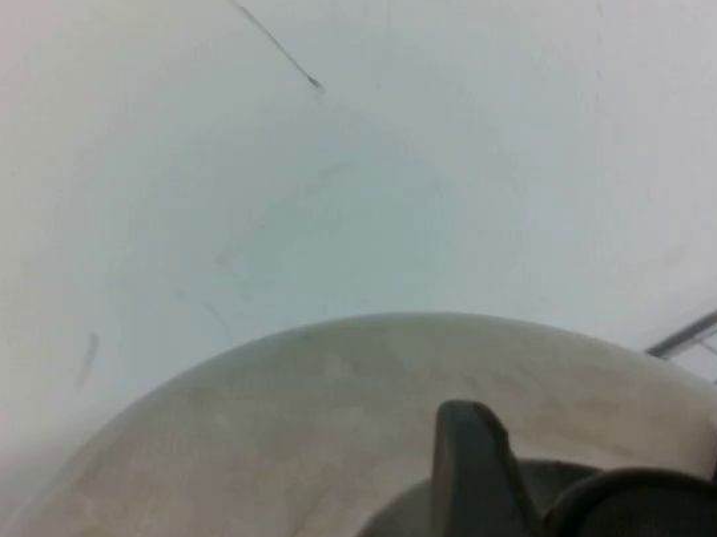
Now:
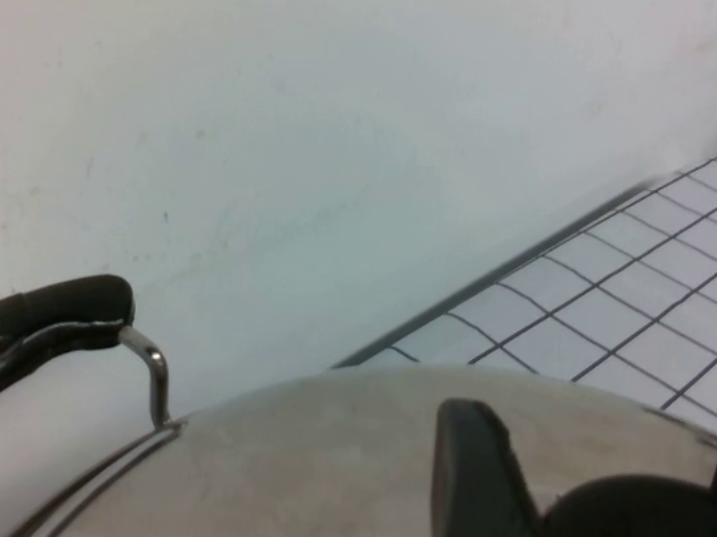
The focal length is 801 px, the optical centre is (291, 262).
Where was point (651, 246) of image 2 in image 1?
out of view
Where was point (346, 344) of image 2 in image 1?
hidden
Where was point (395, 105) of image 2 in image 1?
[510, 276]
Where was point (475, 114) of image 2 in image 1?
[577, 276]
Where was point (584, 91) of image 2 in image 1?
[677, 249]
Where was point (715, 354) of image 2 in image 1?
out of view
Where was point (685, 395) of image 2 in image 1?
out of view
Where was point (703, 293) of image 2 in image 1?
out of view
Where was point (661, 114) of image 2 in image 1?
out of view
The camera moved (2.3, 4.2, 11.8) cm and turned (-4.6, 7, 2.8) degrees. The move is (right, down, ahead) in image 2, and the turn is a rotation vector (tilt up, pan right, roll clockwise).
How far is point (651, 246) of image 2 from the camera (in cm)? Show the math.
Match in image 1: out of view, so can't triangulate
Depth by eye: about 67.9 cm
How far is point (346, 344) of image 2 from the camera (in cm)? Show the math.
Match in image 1: hidden, so can't triangulate
Depth by eye: about 47.8 cm
